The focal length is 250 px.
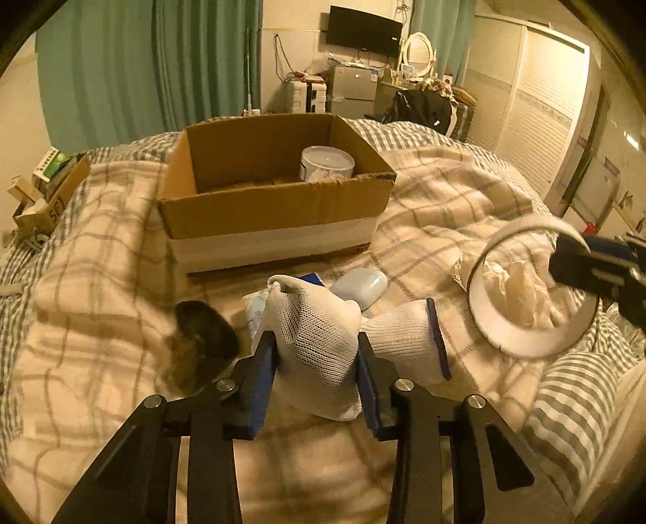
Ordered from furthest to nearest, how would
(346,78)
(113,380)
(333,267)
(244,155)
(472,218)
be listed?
1. (346,78)
2. (244,155)
3. (472,218)
4. (333,267)
5. (113,380)

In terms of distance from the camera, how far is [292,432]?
13.3 cm

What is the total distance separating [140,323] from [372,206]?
0.24 m

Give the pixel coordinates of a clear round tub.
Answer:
[327,163]

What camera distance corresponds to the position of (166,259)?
25.2cm

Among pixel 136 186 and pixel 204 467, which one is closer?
pixel 204 467

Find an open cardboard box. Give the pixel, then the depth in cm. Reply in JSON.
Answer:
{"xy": [275, 210], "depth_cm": 20.1}

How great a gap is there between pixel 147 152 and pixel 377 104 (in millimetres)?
2211

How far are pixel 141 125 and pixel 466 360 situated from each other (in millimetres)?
2057

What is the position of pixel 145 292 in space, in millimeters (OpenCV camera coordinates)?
(-173, 17, 213)

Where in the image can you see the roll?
(529,282)

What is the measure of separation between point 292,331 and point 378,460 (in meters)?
0.10

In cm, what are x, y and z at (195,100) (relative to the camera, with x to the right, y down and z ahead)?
(-107.2, -159.4, 164.8)

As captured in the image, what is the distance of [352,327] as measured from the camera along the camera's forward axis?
109 mm

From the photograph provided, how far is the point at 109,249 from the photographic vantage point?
20.0 centimetres

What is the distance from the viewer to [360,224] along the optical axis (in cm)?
25.0

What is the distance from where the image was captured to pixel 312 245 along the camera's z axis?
0.25 m

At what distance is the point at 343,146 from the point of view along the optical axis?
305 millimetres

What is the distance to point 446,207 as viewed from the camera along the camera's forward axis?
0.30 meters

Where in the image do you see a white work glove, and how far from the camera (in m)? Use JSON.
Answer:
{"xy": [319, 335], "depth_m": 0.102}

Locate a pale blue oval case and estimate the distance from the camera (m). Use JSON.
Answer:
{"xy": [359, 286], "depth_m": 0.215}

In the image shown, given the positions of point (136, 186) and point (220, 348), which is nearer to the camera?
point (220, 348)
